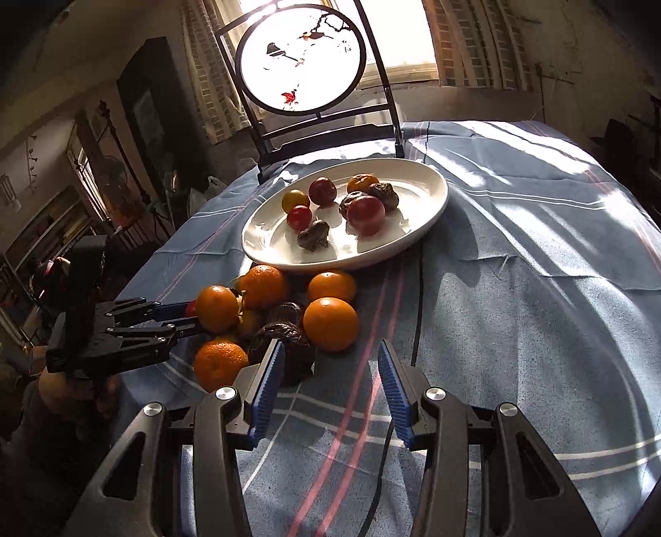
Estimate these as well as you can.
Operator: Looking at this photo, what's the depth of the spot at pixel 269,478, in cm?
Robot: 11.4 cm
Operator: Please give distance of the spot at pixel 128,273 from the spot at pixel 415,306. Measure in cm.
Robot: 342.1 cm
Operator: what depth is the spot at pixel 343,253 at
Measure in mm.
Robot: 257 mm
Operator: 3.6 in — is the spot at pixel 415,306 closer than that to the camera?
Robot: No
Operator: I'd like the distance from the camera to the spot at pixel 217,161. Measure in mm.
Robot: 1432 mm
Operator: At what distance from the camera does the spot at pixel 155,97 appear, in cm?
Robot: 102.1 cm
